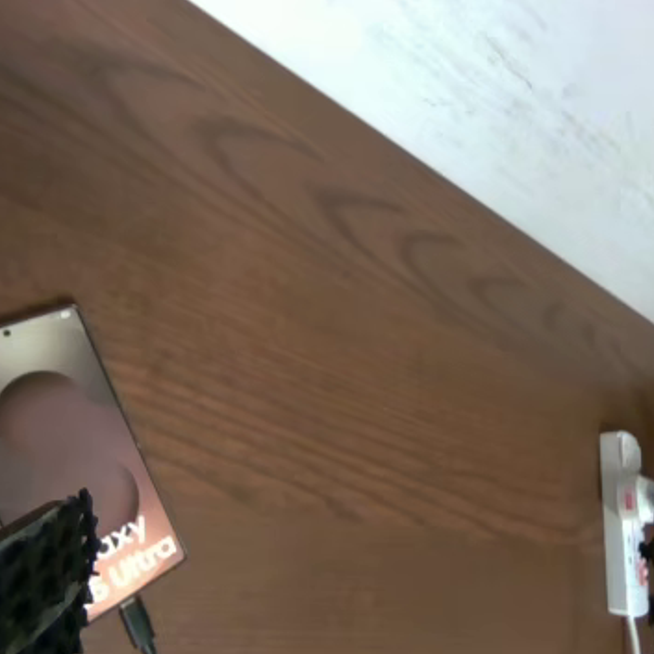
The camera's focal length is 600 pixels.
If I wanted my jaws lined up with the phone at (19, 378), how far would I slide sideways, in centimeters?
19.4cm to the left
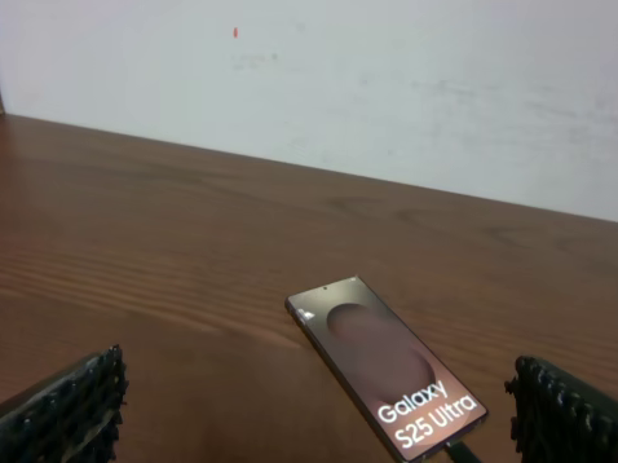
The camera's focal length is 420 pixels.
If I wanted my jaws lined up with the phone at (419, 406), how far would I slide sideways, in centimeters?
6.2cm to the right
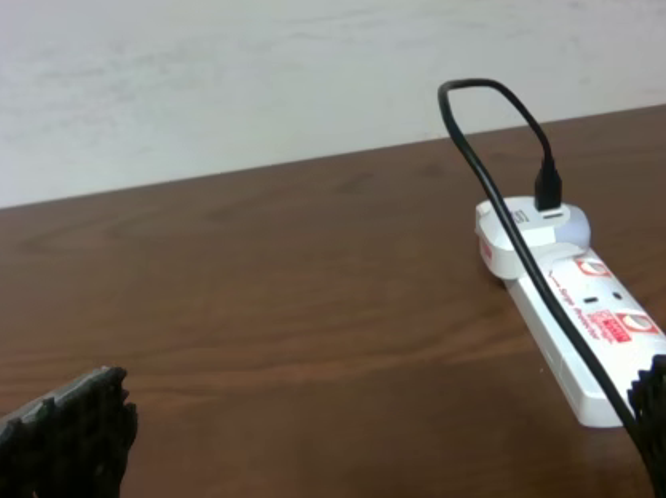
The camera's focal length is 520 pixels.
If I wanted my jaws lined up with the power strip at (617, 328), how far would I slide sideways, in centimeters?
13.7cm to the right
